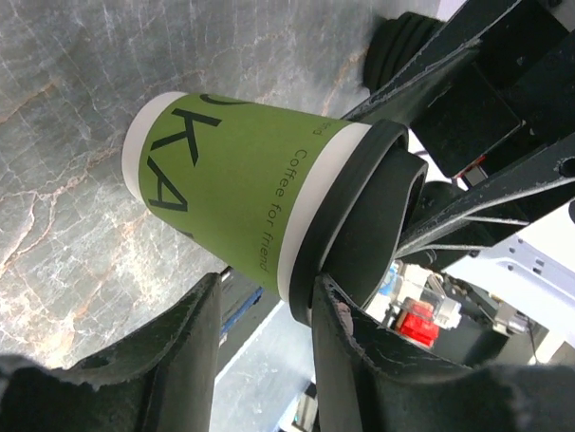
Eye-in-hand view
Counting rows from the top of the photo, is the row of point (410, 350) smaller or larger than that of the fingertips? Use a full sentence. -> The row number is larger for point (410, 350).
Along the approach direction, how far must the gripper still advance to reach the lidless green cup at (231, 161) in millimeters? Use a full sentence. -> In the gripper's forward direction, the gap from the tips to the lidless green cup measures 36 millimeters.
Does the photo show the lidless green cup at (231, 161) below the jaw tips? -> No.
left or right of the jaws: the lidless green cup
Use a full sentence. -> Compared with the jaws, the lidless green cup is off to the left.
